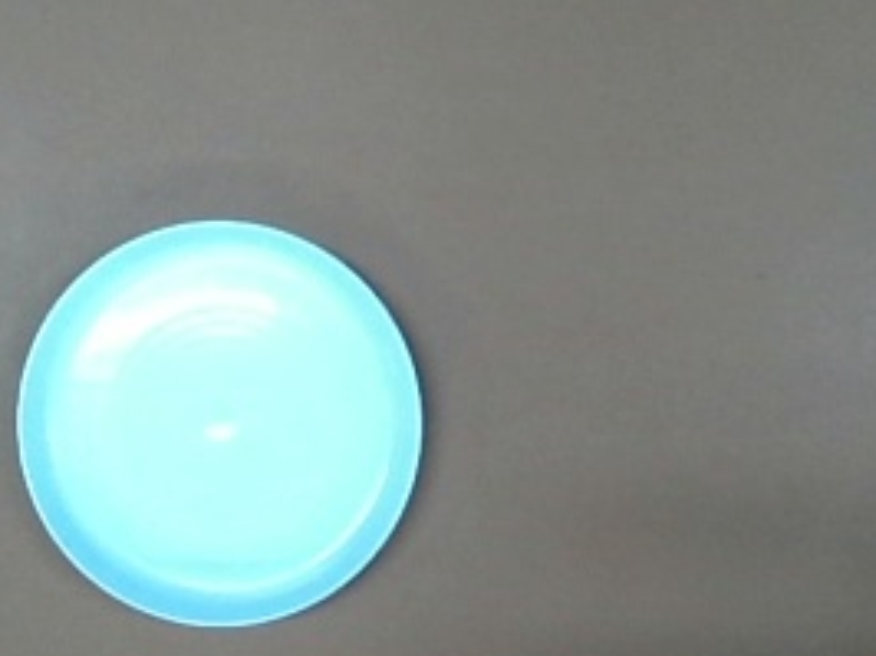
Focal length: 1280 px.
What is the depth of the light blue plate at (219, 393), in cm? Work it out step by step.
True size ≈ 18.5 cm
Edges: (219, 222), (219, 624)
Size in the image = 624 - 222 = 402 px
Distance from the camera = focal length * true size / size in the image = 1280 * 18.5 / 402 = 58.9 cm
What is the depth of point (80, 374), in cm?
59.2
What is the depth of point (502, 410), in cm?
60.0
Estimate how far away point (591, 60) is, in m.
0.59
